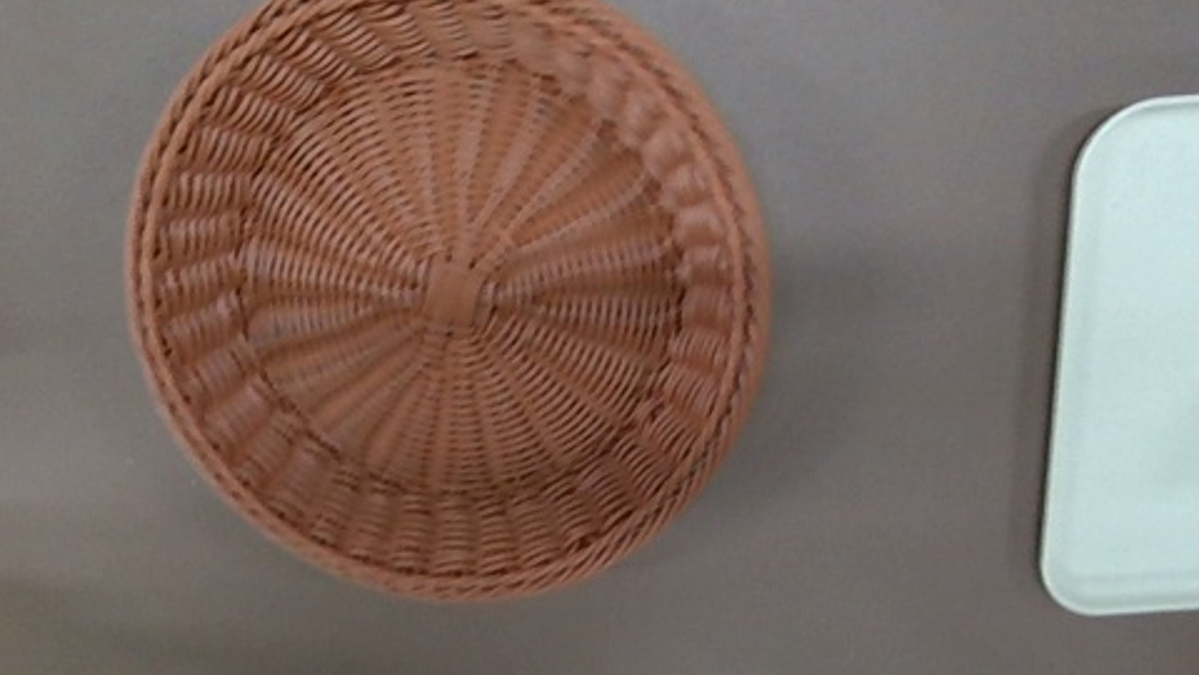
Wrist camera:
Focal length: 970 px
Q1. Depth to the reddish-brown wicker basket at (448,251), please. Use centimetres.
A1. about 46.8 centimeters

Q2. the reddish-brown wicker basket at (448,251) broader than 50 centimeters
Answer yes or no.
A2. no

